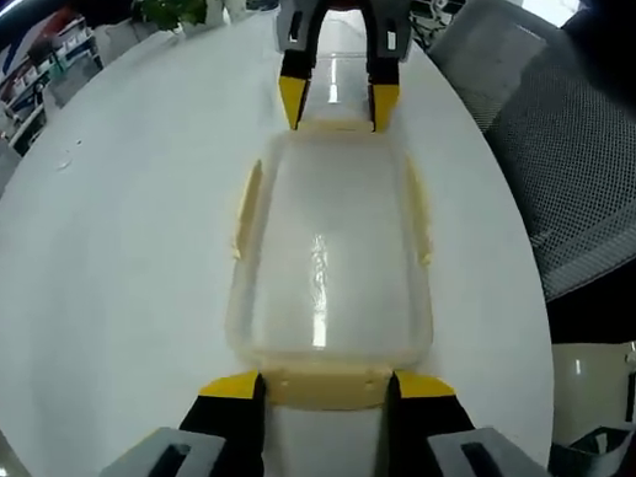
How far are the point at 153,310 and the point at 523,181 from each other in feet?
1.086

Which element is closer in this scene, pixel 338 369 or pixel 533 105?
pixel 338 369

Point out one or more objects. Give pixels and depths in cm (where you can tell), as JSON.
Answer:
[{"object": "grey mesh office chair", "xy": [581, 175]}, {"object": "clear plastic food container", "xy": [327, 262]}, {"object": "white table", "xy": [112, 262]}, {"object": "yellow end latch", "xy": [325, 390], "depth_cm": 10.4}]

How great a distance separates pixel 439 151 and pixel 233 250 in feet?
0.599

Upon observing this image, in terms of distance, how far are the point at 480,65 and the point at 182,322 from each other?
1.517ft

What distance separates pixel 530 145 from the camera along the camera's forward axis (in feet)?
0.613

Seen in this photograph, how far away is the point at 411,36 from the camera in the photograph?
14.3 cm

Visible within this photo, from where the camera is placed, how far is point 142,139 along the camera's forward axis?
24.6 centimetres

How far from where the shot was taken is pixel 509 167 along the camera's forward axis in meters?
0.211

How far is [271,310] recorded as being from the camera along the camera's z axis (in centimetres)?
14.0

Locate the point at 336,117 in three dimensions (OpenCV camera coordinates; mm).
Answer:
(16, -114, 227)

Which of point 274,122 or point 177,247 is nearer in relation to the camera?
point 177,247

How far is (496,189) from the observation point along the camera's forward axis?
0.578 ft

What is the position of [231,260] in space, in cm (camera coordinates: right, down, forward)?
(-5.4, 1.3, 15.7)

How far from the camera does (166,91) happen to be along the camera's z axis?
31.3cm

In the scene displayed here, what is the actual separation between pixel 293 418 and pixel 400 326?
0.076 metres

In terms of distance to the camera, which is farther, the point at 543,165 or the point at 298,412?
the point at 543,165

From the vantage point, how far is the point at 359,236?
16.0 centimetres
